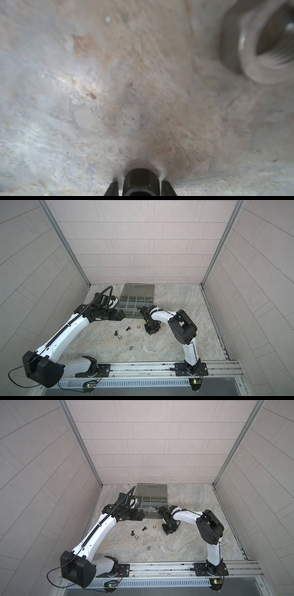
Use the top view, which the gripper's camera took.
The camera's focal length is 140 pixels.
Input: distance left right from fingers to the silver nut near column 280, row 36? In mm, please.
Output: 46 mm right to line up with the silver nut near column 280, row 36.
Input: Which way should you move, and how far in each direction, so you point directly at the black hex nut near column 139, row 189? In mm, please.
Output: Adjust 1 mm right and 12 mm up.
